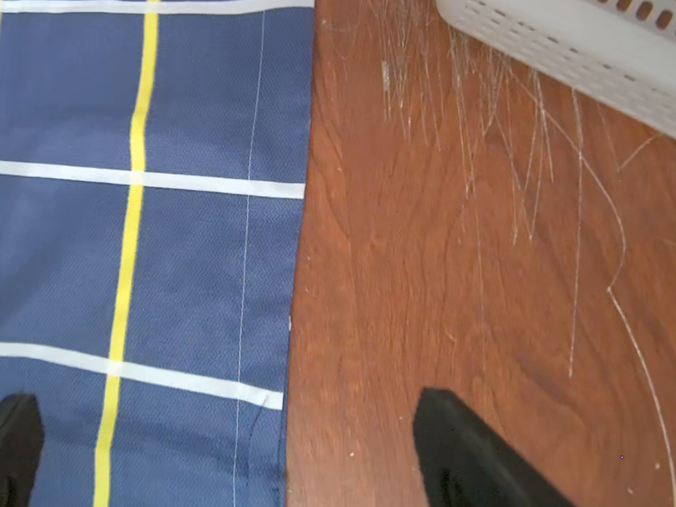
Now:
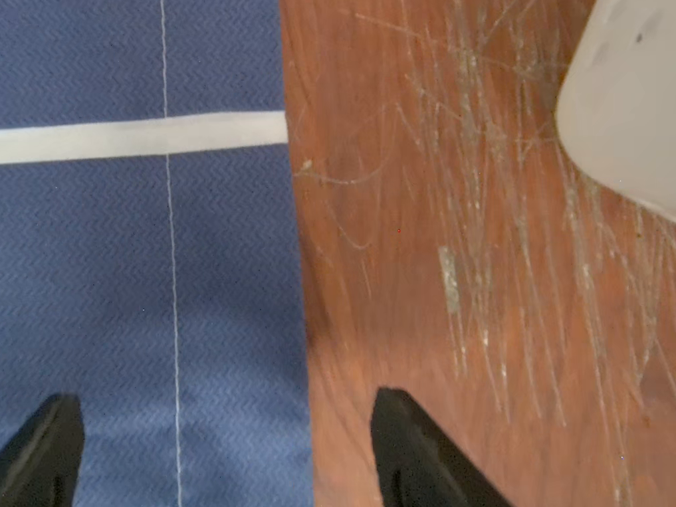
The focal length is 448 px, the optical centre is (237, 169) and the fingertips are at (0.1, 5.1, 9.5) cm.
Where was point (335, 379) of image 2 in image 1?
[325, 112]
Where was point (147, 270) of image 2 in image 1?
[250, 54]
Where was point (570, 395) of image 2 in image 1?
[444, 136]
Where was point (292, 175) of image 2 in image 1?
[316, 23]
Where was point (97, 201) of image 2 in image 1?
[235, 27]
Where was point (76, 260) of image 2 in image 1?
[223, 49]
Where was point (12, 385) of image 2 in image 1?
[193, 95]
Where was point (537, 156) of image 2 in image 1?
[436, 24]
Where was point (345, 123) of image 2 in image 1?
[343, 5]
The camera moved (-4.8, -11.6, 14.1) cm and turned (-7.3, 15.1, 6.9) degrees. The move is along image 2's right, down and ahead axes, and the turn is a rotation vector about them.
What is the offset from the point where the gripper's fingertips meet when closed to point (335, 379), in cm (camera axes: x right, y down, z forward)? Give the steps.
Match in image 1: (325, 112)
Lens distortion: small
Without the rotation = (325, 112) rotated by (7.3, -15.1, -6.9) degrees = (196, 51)
Disparity in y = 51 - 379 = -328 px
Pixels from centre = 51 - 169 = -118 px
Depth = (focal length * move down - pixels from centre * move ahead) / disparity = (448 * (-11.6) - (-118) * 14.1) / (-328) = (-5196.8 - (-1663.8)) / (-328) = -3533 / (-328) = 10.8 cm
Right of the camera: about 2.4 cm
Down from the camera: about 4.7 cm
Offset = (right, down, depth) - fingertips = (2.4, 4.7, 10.8) - (0.1, 5.1, 9.5) = (2.3, -0.4, 1.3) cm
Would the fingertips close on that exact spot? maybe
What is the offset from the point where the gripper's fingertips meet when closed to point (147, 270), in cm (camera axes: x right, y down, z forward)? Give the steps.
Match in image 1: (250, 54)
Lens distortion: small, but non-square pixels can throw off triangulation
Estimated depth: about 11.1 cm
Right of the camera: about -2.2 cm
Down from the camera: about 2.3 cm
Offset = (right, down, depth) - fingertips = (-2.2, 2.3, 11.1) - (0.1, 5.1, 9.5) = (-2.3, -2.8, 1.6) cm
Would the fingertips close on that exact spot? no
